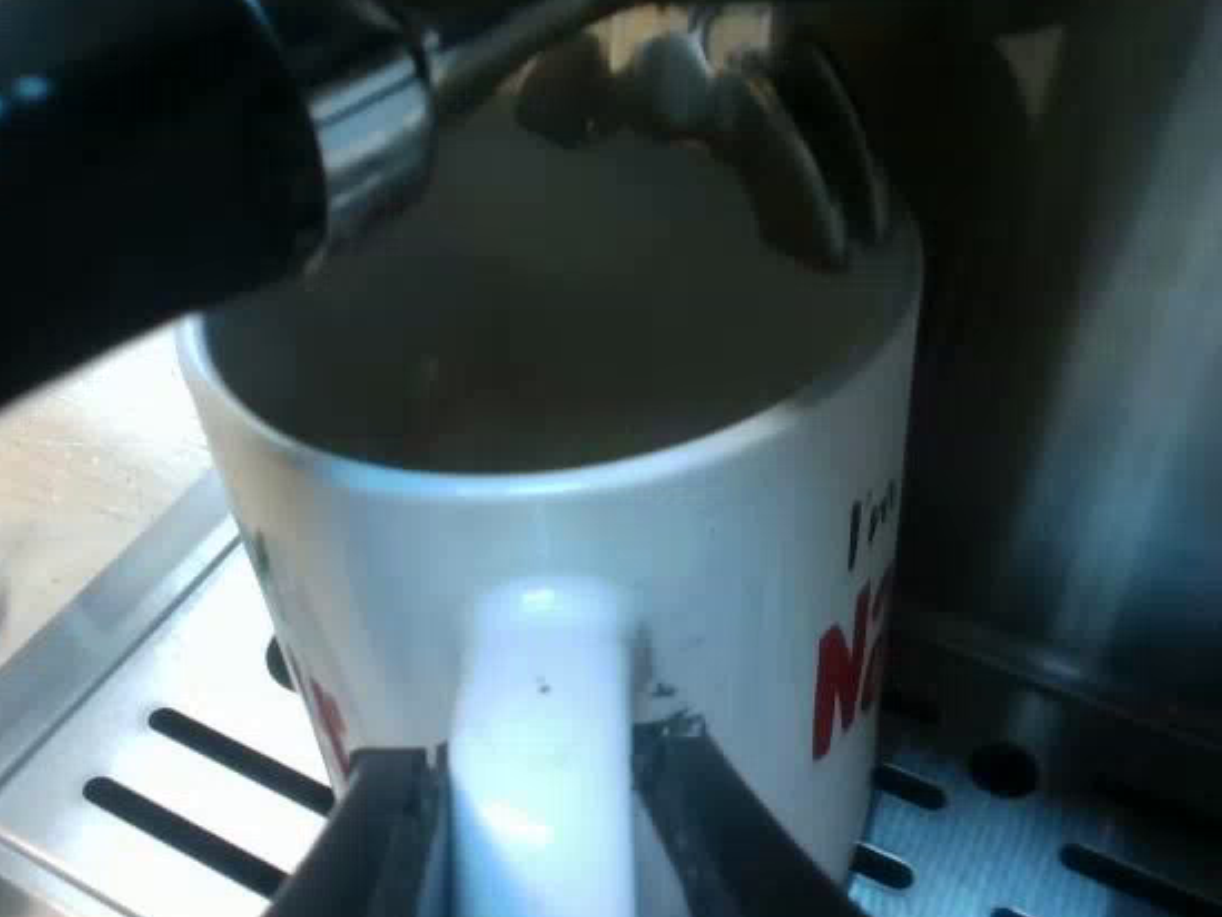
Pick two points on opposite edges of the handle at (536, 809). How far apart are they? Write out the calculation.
Real span ≈ 1.4 cm
Endpoints: (452, 811), (630, 808)
Apparent span = √((630 - 452)² + (811 - 808)²) = 178 px
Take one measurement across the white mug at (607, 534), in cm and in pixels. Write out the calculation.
Real span ≈ 9.0 cm
Endpoints: (321, 742), (916, 311)
Apparent span = √((916 - 321)² + (742 - 311)²) = 735 px
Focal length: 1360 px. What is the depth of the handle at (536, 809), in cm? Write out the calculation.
Distance from the camera = focal length × real span / apparent span = 1360 × 1.4 / 178 = 10.7 cm
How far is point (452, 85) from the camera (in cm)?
10.5
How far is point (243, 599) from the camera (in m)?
0.242
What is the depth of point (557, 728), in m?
0.114
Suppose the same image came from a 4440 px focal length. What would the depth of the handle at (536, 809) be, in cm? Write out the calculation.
Distance from the camera = focal length × real span / apparent span = 4440 × 1.4 / 178 = 34.9 cm
